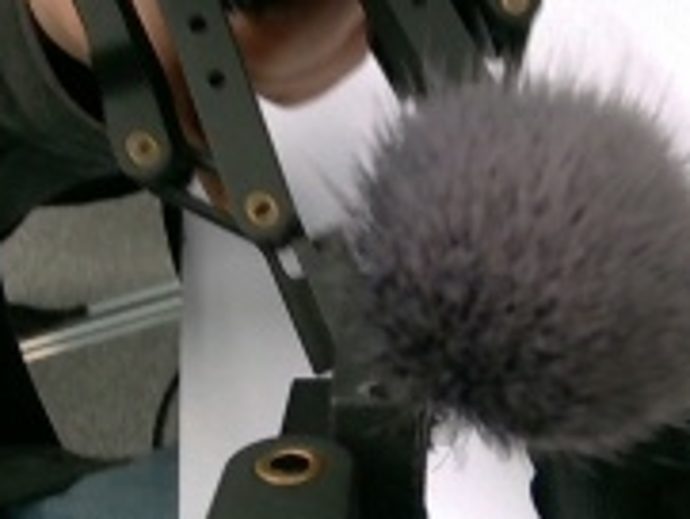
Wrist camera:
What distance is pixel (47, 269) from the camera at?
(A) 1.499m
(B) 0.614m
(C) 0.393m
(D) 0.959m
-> (A) 1.499m
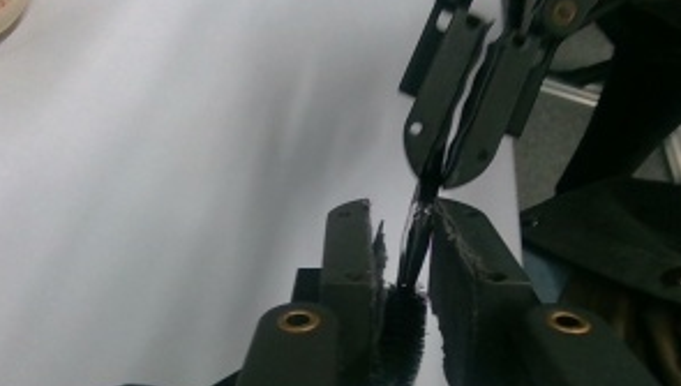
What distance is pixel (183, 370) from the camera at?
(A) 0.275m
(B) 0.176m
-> (B) 0.176m
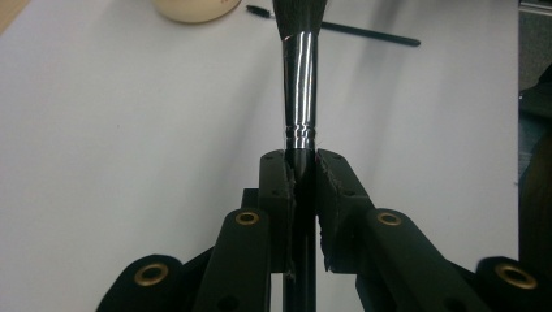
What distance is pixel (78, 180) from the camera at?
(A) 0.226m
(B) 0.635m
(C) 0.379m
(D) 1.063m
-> (A) 0.226m
